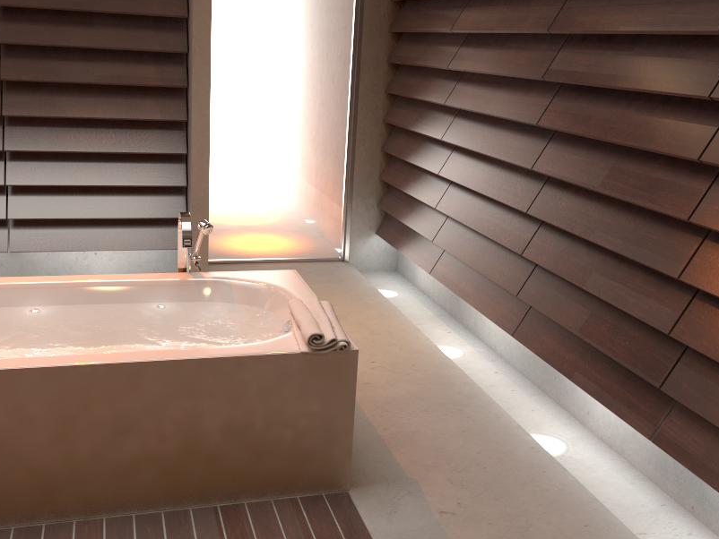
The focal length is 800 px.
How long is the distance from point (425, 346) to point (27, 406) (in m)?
2.13

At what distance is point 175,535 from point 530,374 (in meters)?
2.01

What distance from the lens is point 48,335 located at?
2681 mm

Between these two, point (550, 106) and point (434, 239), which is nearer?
point (550, 106)

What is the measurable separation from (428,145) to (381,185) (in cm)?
75

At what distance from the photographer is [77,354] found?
254 centimetres

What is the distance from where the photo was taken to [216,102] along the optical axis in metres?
4.87

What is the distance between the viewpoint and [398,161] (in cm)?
513

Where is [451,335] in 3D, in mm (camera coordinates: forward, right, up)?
(4336, 498, -357)

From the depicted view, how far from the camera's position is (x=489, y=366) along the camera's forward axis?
3940 millimetres

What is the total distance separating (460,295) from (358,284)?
0.95 metres

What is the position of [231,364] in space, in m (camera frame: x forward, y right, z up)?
(2.40, -0.39, -0.29)

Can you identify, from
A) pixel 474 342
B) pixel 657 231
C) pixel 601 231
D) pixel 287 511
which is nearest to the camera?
pixel 287 511

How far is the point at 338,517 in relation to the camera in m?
2.49

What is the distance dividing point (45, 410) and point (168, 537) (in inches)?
20.2

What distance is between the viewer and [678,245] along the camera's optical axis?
260 cm

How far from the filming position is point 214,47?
15.7 feet

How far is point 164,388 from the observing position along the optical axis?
2.35 meters

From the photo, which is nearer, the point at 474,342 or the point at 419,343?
the point at 419,343

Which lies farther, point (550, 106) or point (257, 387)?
point (550, 106)

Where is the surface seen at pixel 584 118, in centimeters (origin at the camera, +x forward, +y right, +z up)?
(306, 86, 58)

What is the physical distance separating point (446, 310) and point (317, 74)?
1.69 metres

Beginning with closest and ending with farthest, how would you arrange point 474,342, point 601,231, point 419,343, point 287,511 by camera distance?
point 287,511 < point 601,231 < point 419,343 < point 474,342
